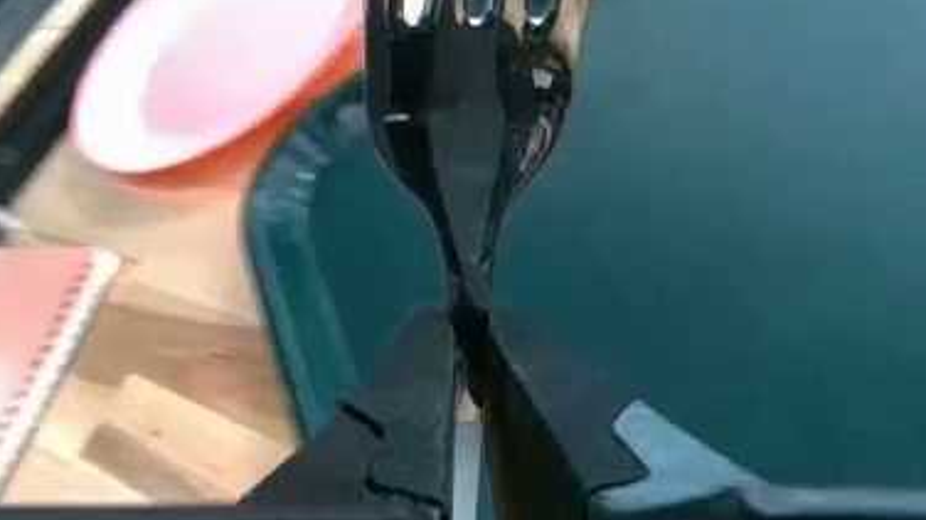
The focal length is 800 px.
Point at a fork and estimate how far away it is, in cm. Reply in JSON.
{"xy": [464, 72], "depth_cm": 10.2}
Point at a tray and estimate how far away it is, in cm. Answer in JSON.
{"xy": [836, 223], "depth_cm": 26.8}
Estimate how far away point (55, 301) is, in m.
0.449
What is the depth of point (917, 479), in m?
0.216
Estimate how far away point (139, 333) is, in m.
0.408
